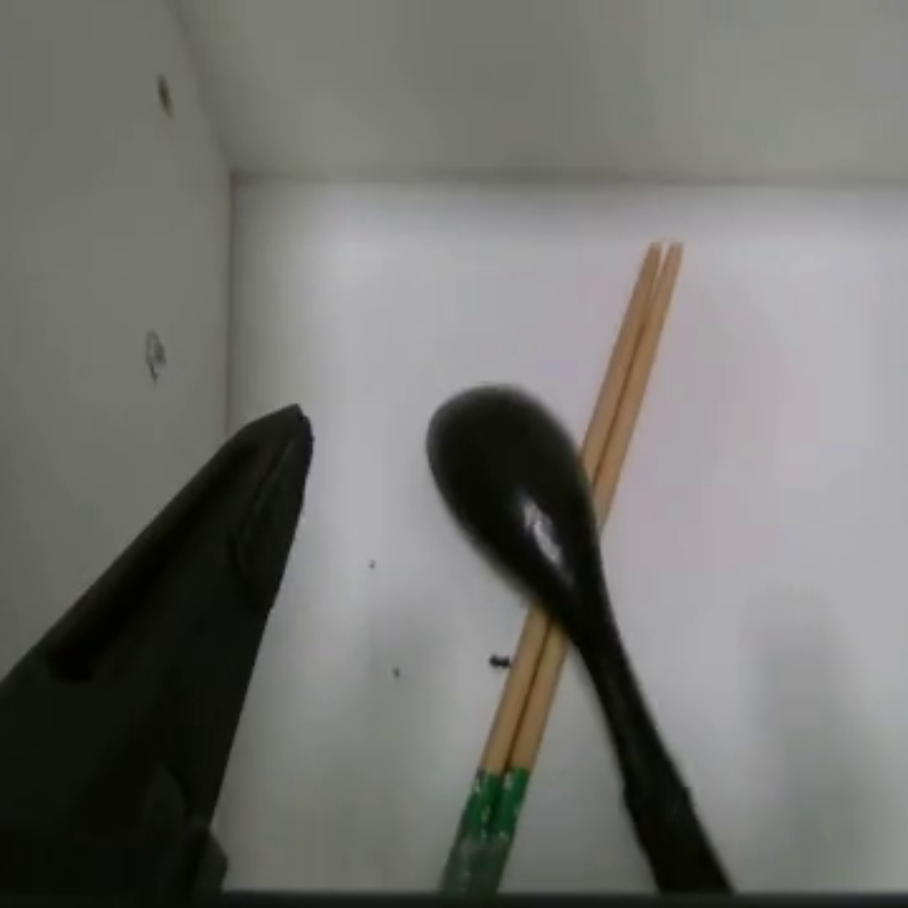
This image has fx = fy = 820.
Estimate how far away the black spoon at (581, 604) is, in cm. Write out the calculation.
Real span ~ 12.5 cm
Edges: (464, 391), (690, 800)
Span in pixels = sqrt((690 - 464)**2 + (800 - 391)**2) = 467 px
Distance from the camera = focal length * real span / span in pixels = 820 * 12.5 / 467 = 21.9 cm
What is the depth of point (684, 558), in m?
0.236
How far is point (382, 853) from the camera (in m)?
0.204
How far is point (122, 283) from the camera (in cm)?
15.3
